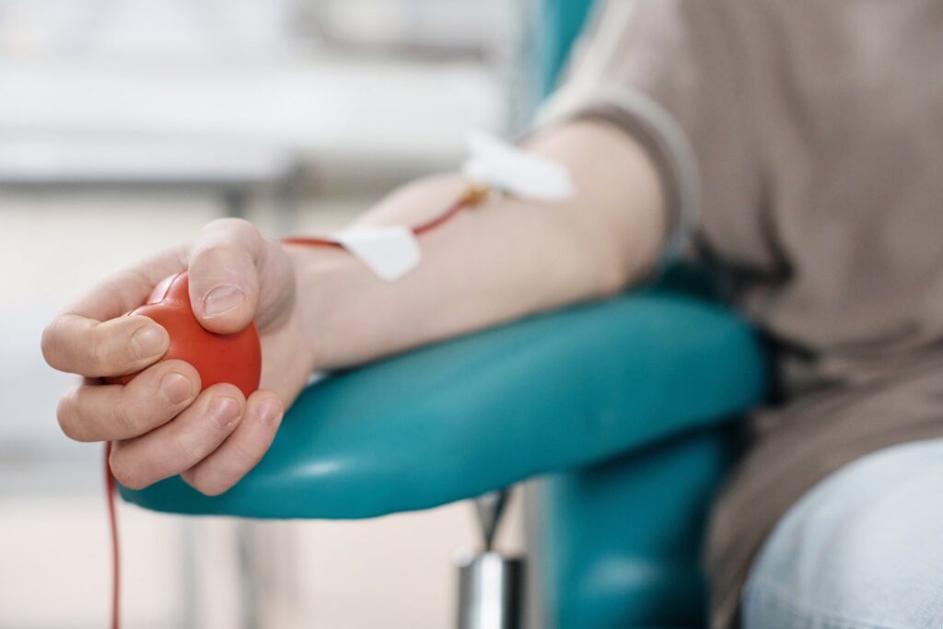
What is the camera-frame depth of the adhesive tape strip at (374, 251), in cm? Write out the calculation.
Opposite edges: (338, 241), (418, 242)
Actual span parallel to the image plane ≈ 2.9 cm
Apparent span = √((418 − 338)² + (242 − 241)²) = 80 px
Focal length ≈ 2480 px
Depth = focal length × actual span ÷ apparent span = 2480 × 2.9 ÷ 80 = 89.9 cm
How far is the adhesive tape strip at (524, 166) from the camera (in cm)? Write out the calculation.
Opposite edges: (467, 153), (573, 188)
Actual span parallel to the image plane ≈ 4.5 cm
Apparent span = √((573 − 467)² + (188 − 153)²) = 112 px
Depth = focal length × actual span ÷ apparent span = 2480 × 4.5 ÷ 112 = 99.6 cm
